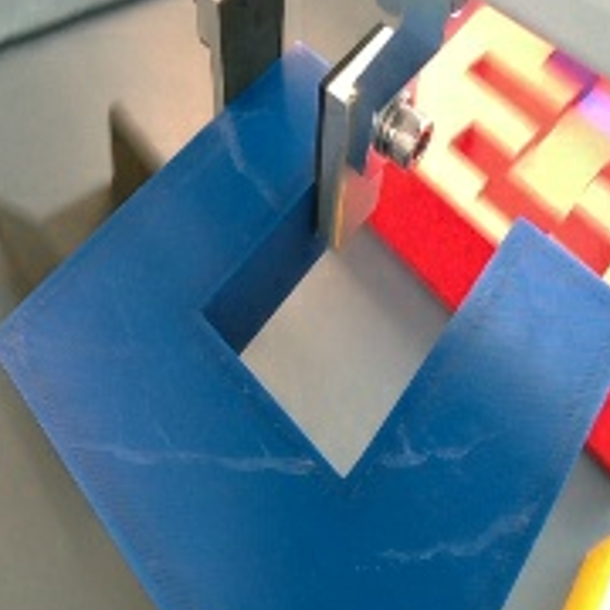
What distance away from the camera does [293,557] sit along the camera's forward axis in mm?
100

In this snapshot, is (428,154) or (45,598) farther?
(428,154)

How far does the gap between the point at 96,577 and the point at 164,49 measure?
0.314m

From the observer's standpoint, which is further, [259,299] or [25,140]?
[25,140]

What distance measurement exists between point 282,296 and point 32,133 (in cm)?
28.4

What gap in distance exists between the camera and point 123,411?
0.109 m

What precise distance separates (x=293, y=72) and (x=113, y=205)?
0.204 m

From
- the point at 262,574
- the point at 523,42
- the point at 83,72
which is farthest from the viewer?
the point at 523,42

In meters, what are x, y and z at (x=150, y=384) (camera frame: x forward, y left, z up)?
(0.112, 0.033, -0.013)

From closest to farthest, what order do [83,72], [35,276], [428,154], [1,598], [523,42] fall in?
[1,598] < [35,276] < [428,154] < [83,72] < [523,42]

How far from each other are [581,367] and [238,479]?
76 mm

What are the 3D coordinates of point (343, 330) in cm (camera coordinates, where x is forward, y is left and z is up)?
(31.7, -2.3, -1.1)

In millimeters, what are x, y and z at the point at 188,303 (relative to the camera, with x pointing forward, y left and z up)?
(120, 27, 0)

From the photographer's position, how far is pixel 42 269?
0.856ft

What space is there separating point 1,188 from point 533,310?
0.316 meters

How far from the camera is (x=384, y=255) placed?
35.4cm

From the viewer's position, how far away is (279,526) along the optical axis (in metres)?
0.102

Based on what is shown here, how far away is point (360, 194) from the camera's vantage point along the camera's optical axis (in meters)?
0.134

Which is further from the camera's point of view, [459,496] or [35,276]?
[35,276]

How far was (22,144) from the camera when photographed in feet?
1.113

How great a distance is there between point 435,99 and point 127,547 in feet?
1.033

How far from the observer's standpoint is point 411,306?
337mm

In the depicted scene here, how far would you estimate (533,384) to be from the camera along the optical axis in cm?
11.7
